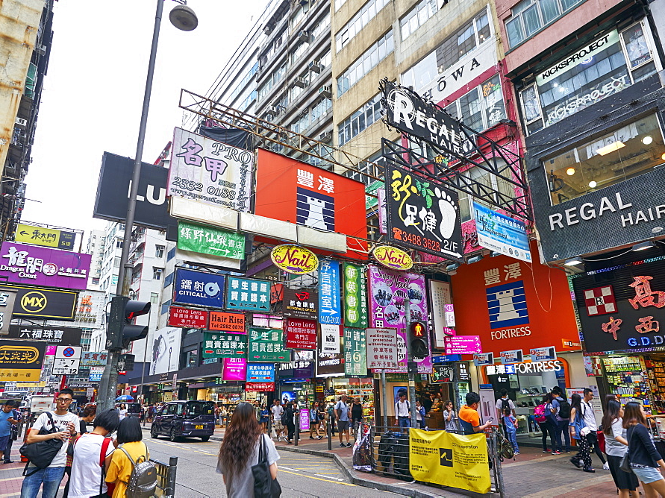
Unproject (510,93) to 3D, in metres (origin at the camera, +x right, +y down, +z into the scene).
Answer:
(6.74, -5.88, 16.21)

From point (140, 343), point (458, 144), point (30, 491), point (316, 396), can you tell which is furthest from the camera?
point (140, 343)

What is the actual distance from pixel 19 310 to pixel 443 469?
23.7m

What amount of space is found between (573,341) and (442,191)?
7093mm

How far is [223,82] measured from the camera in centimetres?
5729

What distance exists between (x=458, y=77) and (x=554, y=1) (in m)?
4.39

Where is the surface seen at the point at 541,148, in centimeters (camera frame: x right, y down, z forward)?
(714, -343, 1468)

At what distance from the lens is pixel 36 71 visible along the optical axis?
29341 millimetres

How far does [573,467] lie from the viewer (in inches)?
409

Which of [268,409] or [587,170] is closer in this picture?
[587,170]

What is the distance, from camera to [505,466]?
1109 centimetres

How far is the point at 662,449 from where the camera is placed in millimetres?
9589

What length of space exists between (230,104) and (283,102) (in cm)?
1499

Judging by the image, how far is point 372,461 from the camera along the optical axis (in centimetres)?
1072

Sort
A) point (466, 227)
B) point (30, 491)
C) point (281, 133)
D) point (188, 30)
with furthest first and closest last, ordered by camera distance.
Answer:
point (281, 133), point (466, 227), point (188, 30), point (30, 491)

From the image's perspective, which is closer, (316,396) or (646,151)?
(646,151)

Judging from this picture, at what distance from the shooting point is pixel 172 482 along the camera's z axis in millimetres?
4907

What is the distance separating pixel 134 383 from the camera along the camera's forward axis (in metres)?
54.6

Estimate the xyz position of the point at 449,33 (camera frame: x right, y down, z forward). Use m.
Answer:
(5.33, -9.83, 19.53)

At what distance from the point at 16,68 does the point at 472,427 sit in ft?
102

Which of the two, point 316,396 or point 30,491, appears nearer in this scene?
point 30,491

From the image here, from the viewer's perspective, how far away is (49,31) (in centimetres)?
3204

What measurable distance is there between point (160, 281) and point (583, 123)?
189 feet
